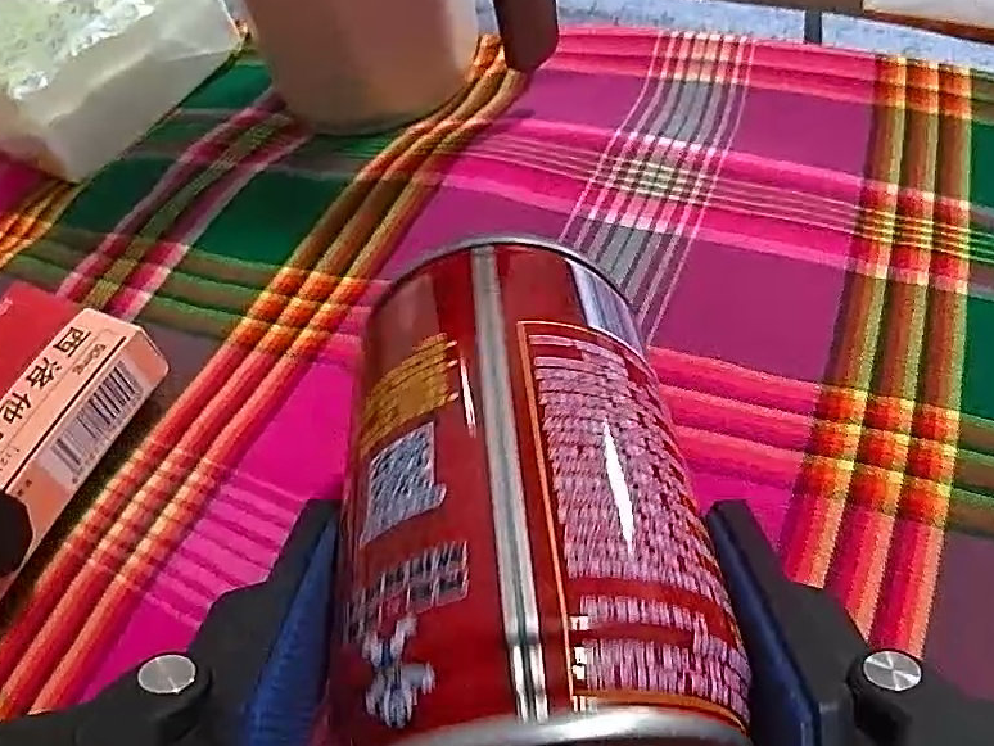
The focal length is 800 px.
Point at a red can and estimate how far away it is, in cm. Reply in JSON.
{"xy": [538, 674], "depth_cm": 7.5}
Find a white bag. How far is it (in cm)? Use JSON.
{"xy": [96, 26], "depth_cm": 24.8}
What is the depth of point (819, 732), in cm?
6.9
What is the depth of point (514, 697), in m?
0.073
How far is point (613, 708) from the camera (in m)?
0.073
